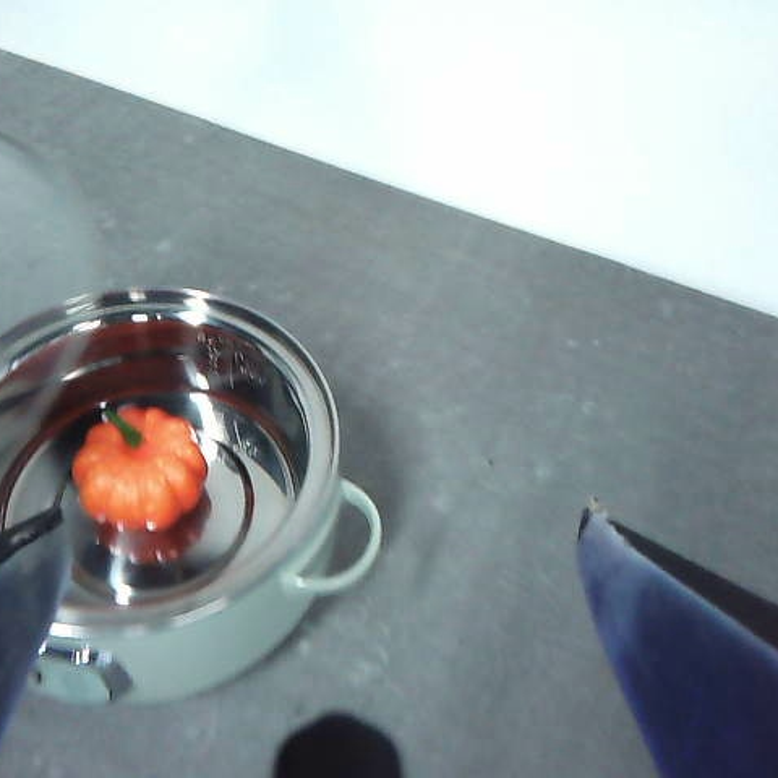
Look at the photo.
Looking at the fingertips, which is closer: the pot near (200, 634) or the orange pumpkin near (140, 469)? The pot
